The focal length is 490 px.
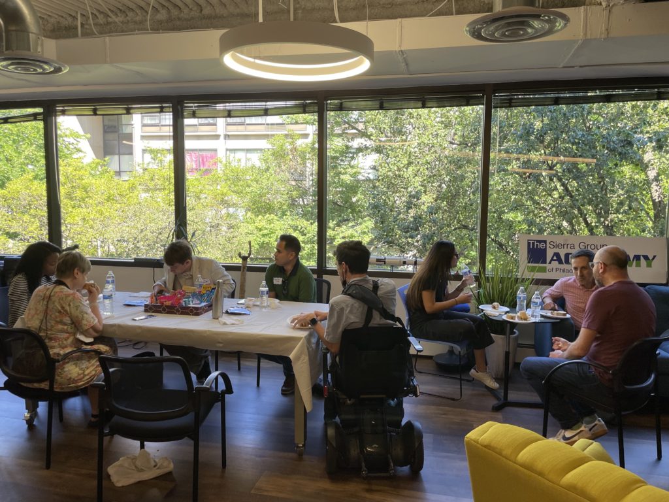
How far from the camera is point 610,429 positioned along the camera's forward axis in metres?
3.39

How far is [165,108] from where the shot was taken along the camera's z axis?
5578mm

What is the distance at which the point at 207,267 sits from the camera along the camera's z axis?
4051 millimetres

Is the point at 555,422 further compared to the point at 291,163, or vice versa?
the point at 291,163

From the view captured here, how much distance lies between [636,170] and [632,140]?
297 mm

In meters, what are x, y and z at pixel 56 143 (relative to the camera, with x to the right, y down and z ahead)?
(-3.39, -1.31, 5.91)

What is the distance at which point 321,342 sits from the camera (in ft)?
10.2

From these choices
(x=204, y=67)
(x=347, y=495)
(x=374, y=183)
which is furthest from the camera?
(x=374, y=183)

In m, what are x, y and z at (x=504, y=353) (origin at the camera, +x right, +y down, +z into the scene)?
(1.38, 0.83, 3.93)

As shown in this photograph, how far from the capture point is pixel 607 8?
11.1 ft

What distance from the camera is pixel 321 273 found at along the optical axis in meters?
5.31

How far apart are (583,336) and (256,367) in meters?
2.86

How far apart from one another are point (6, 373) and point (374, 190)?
3.59 metres

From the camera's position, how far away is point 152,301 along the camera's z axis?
134 inches

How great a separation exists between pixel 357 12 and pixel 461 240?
2.41 meters

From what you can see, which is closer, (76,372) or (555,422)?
(76,372)

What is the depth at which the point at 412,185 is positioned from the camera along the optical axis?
5.11m

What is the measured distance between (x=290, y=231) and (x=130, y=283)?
203 centimetres

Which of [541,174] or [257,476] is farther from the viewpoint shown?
[541,174]

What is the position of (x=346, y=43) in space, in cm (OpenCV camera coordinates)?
(5, -89, 208)

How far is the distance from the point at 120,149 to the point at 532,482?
5741mm

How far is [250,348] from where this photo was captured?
2.90 metres

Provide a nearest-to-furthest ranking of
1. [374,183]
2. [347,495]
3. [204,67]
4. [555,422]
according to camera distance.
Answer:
1. [347,495]
2. [555,422]
3. [204,67]
4. [374,183]
